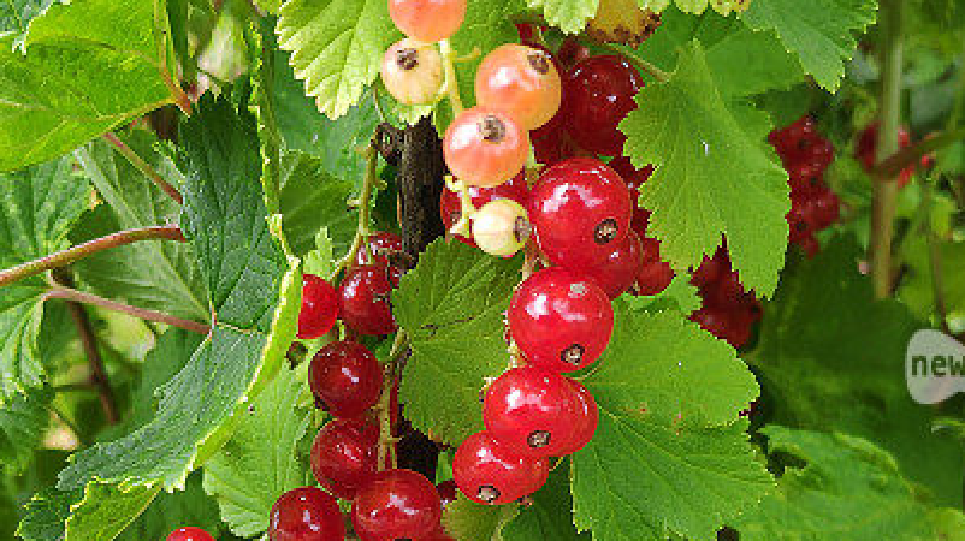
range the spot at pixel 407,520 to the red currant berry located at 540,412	1.9 centimeters.
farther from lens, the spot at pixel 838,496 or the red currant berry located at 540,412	The spot at pixel 838,496.
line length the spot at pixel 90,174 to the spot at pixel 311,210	2.5 centimeters.
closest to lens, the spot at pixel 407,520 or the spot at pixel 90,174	The spot at pixel 407,520.
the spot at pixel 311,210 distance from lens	16.0 centimeters.
